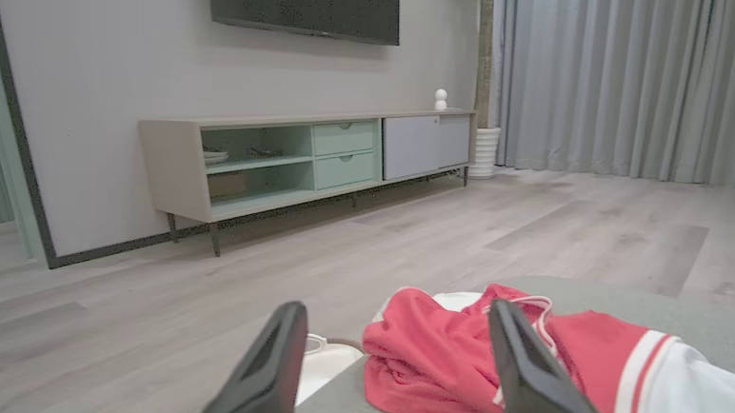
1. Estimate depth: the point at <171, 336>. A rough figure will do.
about 1.18 m
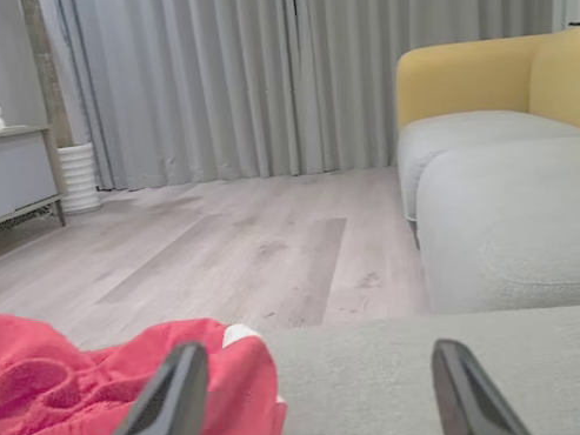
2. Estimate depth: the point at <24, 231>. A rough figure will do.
about 3.00 m
